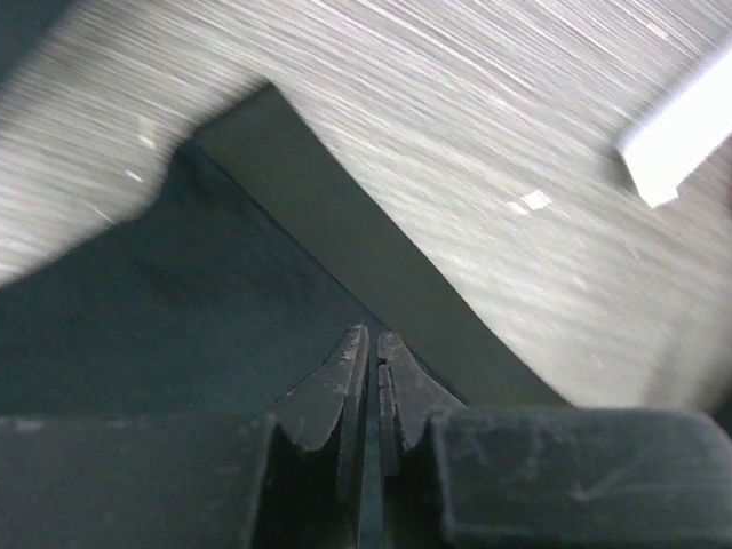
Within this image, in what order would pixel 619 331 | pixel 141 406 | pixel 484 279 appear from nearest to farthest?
pixel 141 406
pixel 484 279
pixel 619 331

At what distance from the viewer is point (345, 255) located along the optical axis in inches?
9.08

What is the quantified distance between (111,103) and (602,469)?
0.207 meters

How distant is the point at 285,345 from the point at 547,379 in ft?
0.521

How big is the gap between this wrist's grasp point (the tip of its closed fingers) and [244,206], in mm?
94

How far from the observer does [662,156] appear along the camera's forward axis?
259 millimetres

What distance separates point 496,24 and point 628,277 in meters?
0.167

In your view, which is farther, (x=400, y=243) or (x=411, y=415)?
(x=400, y=243)

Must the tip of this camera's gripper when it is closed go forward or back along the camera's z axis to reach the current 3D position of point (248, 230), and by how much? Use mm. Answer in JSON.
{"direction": "forward", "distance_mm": 64}

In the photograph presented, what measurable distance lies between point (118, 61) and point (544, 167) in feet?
0.668

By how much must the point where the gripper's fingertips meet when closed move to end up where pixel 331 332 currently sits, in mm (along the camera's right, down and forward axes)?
(-18, 9, 86)

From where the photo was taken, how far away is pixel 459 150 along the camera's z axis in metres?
0.242

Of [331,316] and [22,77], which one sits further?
[331,316]

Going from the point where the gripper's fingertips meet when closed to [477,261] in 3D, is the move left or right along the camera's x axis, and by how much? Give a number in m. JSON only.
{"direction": "right", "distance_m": 0.057}

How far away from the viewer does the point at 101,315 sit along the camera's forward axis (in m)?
0.199

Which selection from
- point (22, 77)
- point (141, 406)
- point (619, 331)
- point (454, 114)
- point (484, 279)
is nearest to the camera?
point (22, 77)

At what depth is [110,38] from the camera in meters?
0.184

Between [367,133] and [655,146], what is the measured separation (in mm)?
157

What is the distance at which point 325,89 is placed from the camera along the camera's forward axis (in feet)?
0.702

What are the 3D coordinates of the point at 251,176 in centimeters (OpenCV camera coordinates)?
(-4.8, -4.1, 21.0)

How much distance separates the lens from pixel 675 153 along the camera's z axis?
0.261m

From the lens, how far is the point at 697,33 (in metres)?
0.281

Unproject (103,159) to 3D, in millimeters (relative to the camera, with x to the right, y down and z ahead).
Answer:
(-100, -44, 190)

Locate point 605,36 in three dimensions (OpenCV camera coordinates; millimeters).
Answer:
(128, -127, 259)

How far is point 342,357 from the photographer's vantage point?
115mm

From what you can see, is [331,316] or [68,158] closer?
[68,158]

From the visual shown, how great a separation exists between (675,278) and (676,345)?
0.156 feet
